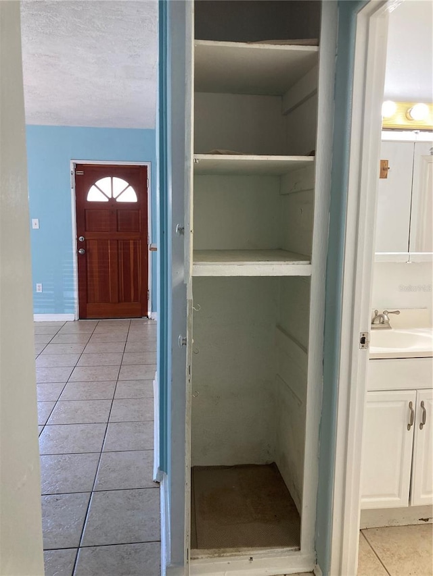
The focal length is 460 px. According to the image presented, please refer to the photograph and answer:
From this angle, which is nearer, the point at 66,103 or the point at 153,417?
the point at 153,417

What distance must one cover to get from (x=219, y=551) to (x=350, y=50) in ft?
5.99

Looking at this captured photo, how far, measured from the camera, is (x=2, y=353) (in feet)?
1.89

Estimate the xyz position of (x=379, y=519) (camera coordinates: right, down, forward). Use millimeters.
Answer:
(720, 1028, 2037)

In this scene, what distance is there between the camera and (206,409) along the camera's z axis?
2250mm

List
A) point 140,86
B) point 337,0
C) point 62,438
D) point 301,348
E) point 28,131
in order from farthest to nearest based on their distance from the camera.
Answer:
point 28,131
point 140,86
point 62,438
point 301,348
point 337,0

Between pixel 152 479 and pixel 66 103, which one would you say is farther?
pixel 66 103

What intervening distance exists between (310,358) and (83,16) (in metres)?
2.14

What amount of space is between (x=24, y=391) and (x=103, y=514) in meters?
1.69

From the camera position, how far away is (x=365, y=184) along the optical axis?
1504 millimetres

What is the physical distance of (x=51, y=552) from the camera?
6.06 ft

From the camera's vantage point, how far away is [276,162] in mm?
1593

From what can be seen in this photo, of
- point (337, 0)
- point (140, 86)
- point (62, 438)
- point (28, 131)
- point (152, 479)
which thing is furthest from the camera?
point (28, 131)

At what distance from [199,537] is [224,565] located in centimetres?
15

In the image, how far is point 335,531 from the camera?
1.65m

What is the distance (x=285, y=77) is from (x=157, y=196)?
2.71 ft

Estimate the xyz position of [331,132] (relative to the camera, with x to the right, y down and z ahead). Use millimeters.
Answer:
(387, -524, 1542)

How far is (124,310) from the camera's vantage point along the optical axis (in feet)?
19.3

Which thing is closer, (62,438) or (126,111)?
(62,438)

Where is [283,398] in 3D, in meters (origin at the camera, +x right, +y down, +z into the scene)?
(0.32, 0.53, 2.18)

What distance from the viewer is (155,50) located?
292cm

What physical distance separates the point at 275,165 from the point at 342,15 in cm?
52

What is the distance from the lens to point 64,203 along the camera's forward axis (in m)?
5.50
